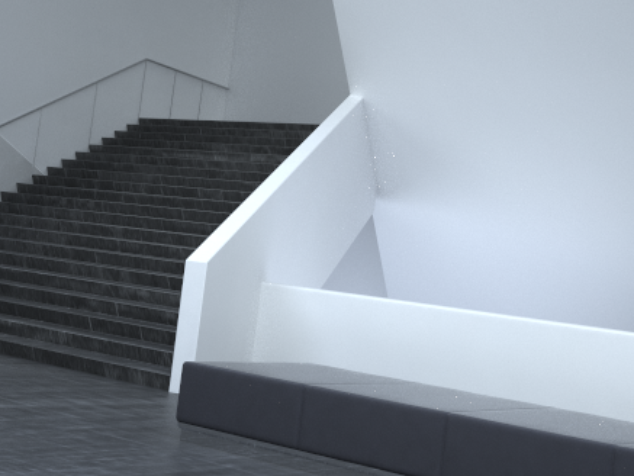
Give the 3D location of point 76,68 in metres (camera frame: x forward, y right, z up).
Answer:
(21.64, -4.06, 2.85)

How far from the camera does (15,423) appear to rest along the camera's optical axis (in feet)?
31.2

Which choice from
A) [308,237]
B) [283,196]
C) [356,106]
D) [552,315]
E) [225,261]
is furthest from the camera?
[552,315]

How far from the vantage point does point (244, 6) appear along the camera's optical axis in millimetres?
26709

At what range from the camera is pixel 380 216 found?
20.3 meters

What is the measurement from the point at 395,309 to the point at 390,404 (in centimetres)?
468

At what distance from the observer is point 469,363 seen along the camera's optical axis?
12499mm

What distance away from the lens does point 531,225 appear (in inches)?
687

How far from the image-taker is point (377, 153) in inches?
741

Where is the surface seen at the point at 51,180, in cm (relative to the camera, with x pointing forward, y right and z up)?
(2060, -422, 92)

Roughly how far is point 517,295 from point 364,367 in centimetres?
641

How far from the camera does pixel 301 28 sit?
2567 centimetres

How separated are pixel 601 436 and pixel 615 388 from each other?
381 centimetres

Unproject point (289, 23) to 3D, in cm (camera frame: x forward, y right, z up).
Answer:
(2588, -56, 434)

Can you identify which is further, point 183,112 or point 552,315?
point 183,112

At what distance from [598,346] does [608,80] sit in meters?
3.72

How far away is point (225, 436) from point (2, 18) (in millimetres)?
12179

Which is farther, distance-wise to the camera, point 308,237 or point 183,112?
point 183,112

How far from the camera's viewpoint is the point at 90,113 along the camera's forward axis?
22.2m

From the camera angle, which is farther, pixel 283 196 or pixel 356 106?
pixel 356 106

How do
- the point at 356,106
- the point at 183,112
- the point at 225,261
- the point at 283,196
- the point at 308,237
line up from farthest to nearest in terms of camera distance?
the point at 183,112, the point at 356,106, the point at 308,237, the point at 283,196, the point at 225,261

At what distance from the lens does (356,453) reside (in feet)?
28.1

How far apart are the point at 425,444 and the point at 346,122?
30.8 ft
